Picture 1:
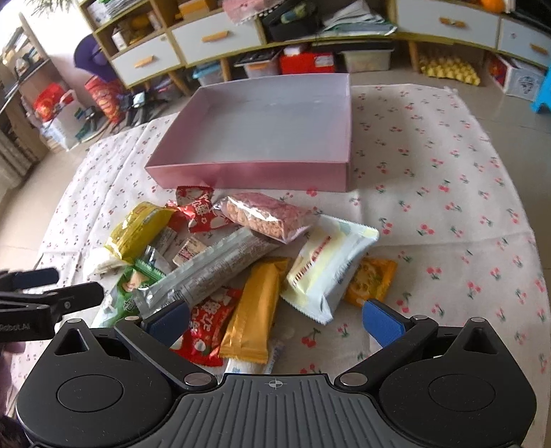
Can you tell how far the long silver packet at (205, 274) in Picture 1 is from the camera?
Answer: Approx. 0.212 m
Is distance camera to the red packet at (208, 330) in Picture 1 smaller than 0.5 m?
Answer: Yes
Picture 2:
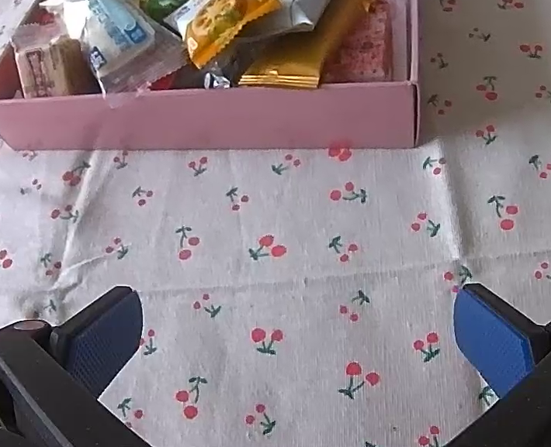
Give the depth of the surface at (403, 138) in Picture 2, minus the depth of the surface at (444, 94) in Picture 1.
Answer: -0.047 m
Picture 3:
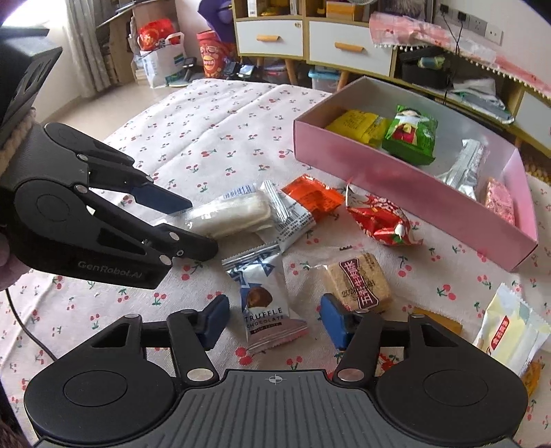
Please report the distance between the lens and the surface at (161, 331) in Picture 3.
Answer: Approx. 0.081 m
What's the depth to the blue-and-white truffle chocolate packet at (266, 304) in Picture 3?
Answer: Approx. 0.145 m
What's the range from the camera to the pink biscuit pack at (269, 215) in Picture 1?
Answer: Approx. 0.225 m
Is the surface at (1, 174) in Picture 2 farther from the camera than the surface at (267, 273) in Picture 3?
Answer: Yes
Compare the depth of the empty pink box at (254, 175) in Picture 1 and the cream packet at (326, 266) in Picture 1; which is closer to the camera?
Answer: The cream packet
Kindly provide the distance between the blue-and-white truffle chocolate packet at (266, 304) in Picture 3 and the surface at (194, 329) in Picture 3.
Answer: Approx. 0.064 m
